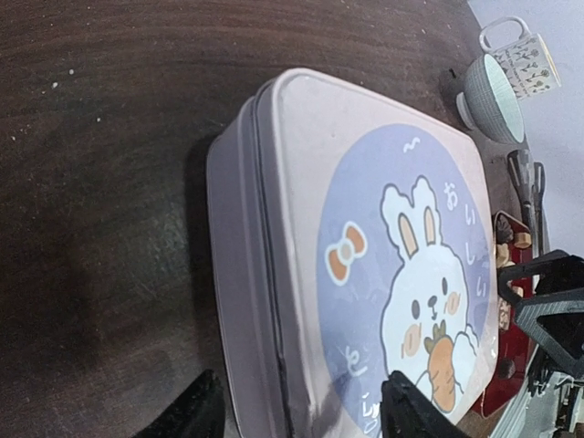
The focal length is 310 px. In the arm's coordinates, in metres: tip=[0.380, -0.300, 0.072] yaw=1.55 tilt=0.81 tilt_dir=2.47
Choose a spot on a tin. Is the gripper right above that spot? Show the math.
Tin: at (365, 265)
Spot straight below the gripper: (303, 387)
Gap right in the picture ≈ 0.025 m
Gap up in the picture ≈ 0.043 m
Picture right, in the arm's axes = (cos(yaw), sin(yaw)) = (cos(1.55), sin(1.55)) = (0.021, 1.000)
Picture up, in the arm's axes = (-sin(yaw), cos(yaw)) = (-1.000, 0.021)
Move = gap right × picture right + gap up × picture up = 0.025 × (0.021, 1.000) + 0.043 × (-1.000, 0.021) = (-0.042, 0.026) m
New position = tip + move = (0.380, -0.300) + (-0.042, 0.026) = (0.338, -0.274) m
Length of the move = √((-0.042)² + 0.026²) = 0.049 m
Lined up (within 0.02 m)? 0.049 ≥ 0.02, so no
